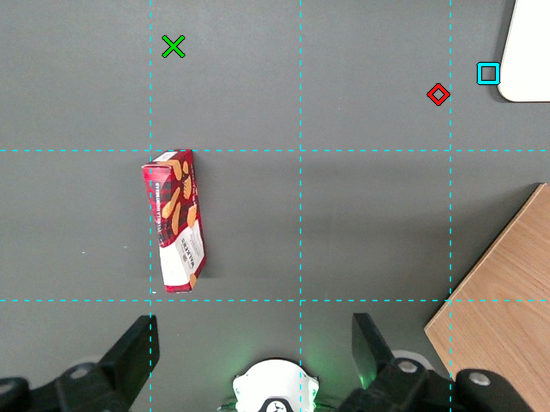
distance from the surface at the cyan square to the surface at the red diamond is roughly 75 mm
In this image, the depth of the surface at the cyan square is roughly 504 mm.
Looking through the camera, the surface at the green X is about 494 mm away.
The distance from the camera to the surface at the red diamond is 516 mm.
